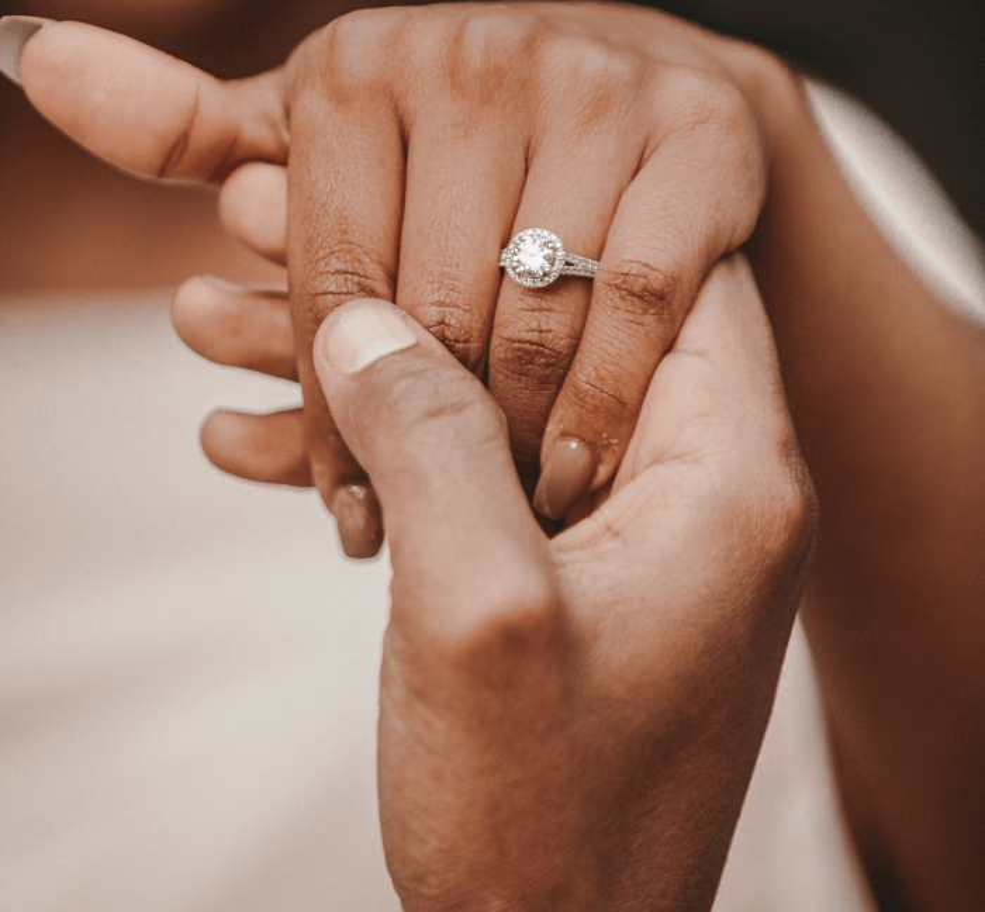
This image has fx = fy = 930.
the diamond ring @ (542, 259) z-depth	16.0cm
